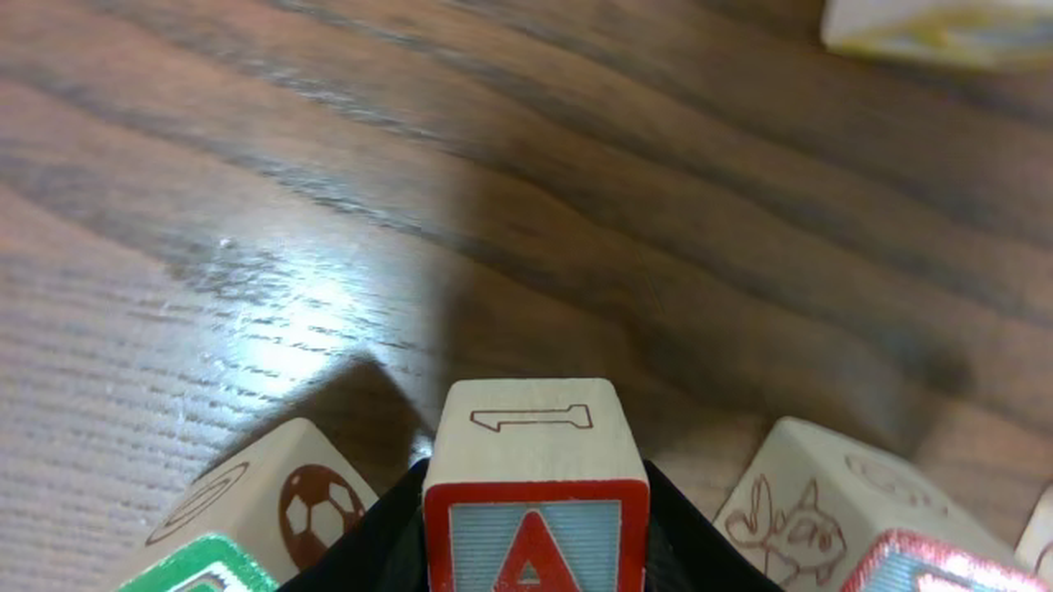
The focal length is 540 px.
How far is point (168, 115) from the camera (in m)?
0.082
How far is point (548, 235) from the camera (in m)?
0.089
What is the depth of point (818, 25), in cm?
8.1
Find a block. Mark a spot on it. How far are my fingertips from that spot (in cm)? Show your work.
Where the fingertips would meet: pixel (524, 485), depth ≈ 9.5 cm
Block: pixel (535, 482), depth ≈ 6.9 cm
Ahead = object depth − fingertip depth = 6.9 − 9.5 = -2.6 cm
Right of the fingertips ≈ 0.2 cm
Down from the fingertips ≈ -1.0 cm
Distance = √(ahead² + right² + down²) = √((-2.6)² + 0.2² + (-1.0)²) = 2.8 cm
